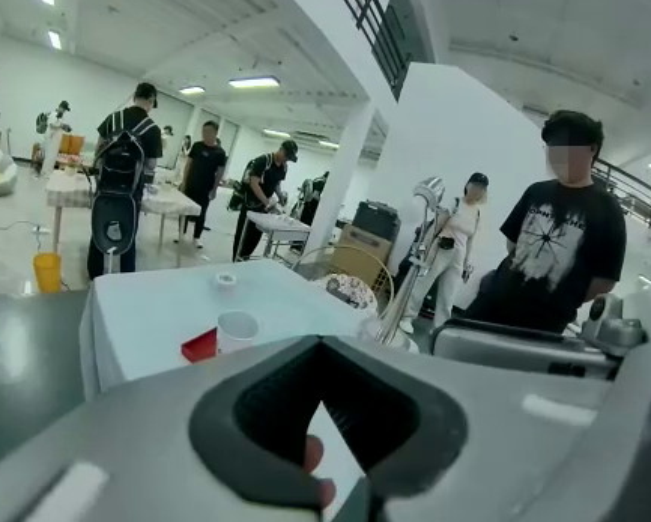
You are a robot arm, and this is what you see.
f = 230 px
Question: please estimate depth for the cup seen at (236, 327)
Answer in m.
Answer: Approximately 0.38 metres

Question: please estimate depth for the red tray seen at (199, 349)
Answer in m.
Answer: Approximately 0.37 metres

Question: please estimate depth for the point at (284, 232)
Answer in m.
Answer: Approximately 2.30 metres

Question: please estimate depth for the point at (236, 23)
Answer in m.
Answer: Approximately 1.62 metres

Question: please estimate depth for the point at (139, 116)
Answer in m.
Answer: Approximately 1.11 metres

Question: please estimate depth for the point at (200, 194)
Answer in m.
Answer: Approximately 2.55 metres

